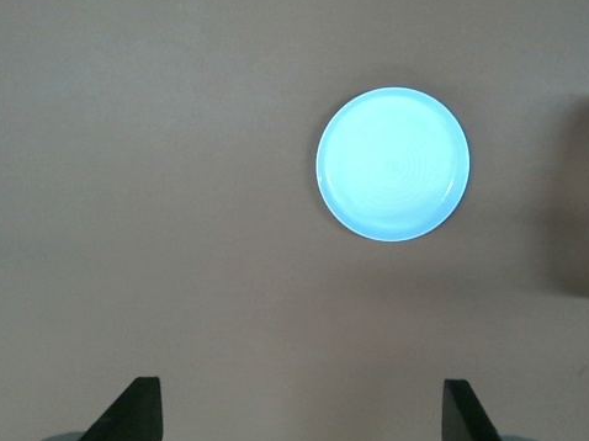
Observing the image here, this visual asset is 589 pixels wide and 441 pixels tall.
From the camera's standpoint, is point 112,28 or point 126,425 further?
point 112,28

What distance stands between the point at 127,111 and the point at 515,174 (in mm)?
485

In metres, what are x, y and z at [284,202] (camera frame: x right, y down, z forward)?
(-0.012, -0.022, 0.604)

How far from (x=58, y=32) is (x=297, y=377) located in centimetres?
52.1

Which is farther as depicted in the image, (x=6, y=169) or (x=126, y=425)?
(x=6, y=169)

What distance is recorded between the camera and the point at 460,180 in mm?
568

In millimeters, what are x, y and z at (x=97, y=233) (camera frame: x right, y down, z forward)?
(-249, 16, 626)

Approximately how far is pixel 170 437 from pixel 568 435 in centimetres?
55.2

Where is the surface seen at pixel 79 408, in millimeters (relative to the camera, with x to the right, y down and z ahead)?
(-292, 256, 669)

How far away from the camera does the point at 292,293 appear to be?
0.622m

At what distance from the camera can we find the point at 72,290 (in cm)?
64.1

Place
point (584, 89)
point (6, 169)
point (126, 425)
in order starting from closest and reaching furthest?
point (126, 425) < point (584, 89) < point (6, 169)

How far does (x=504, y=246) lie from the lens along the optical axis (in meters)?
0.593

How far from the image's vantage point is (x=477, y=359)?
0.620 metres

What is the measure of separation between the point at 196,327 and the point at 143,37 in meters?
0.365

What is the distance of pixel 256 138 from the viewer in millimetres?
593

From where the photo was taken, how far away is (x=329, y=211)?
602 mm

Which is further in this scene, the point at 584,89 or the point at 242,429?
the point at 242,429

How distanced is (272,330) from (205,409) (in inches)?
5.83

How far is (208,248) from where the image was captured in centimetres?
62.0

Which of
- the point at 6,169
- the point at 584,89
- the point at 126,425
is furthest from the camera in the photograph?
the point at 6,169

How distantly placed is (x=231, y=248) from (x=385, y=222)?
0.650 ft

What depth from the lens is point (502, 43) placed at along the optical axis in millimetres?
554
